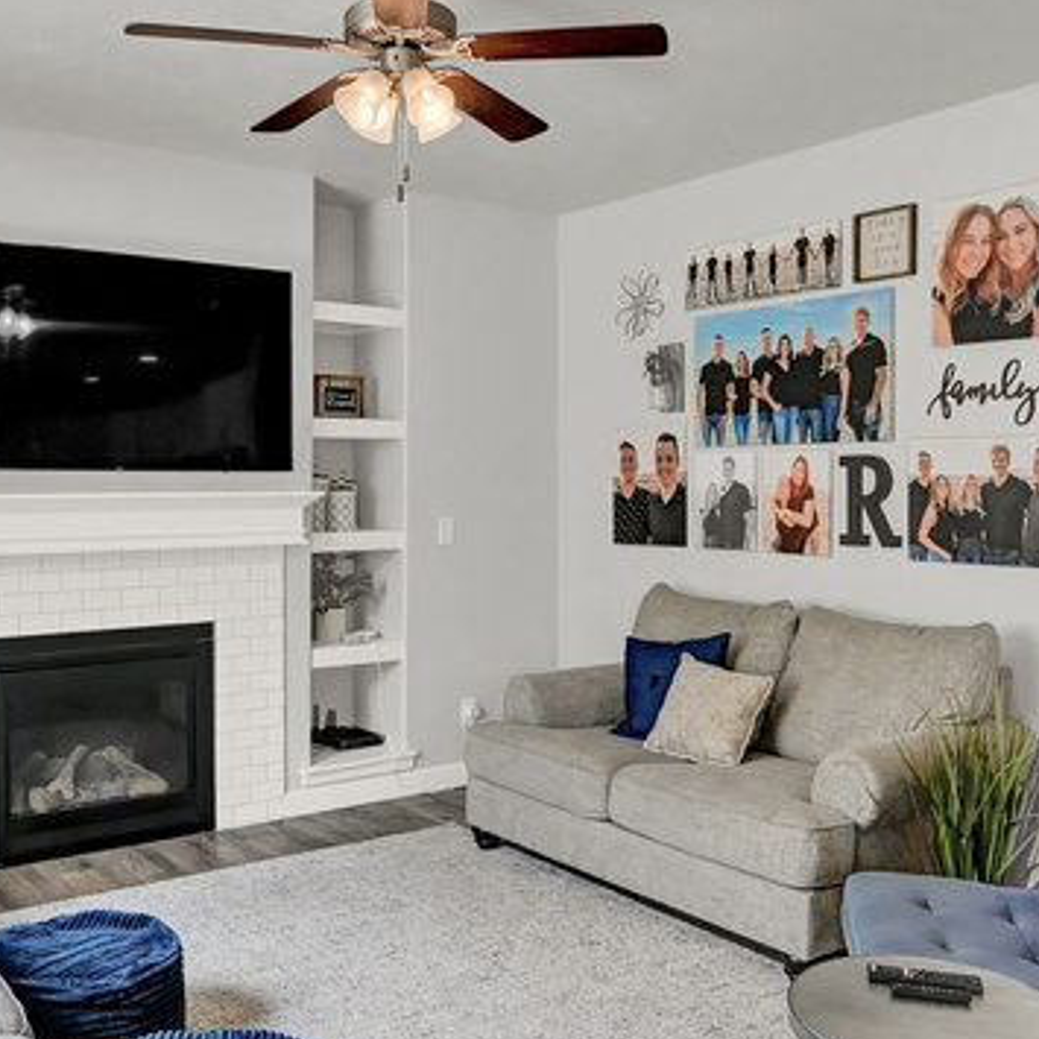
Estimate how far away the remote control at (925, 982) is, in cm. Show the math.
Opposite edges: (867, 978), (983, 991)
True size across the view: about 19.7 cm
Size in the image = sqrt((983 - 867)^2 + (991 - 978)^2) = 117 px
Focal length: about 1300 px
Distance = focal length * true size / size in the image = 1300 * 19.7 / 117 = 218.9 cm
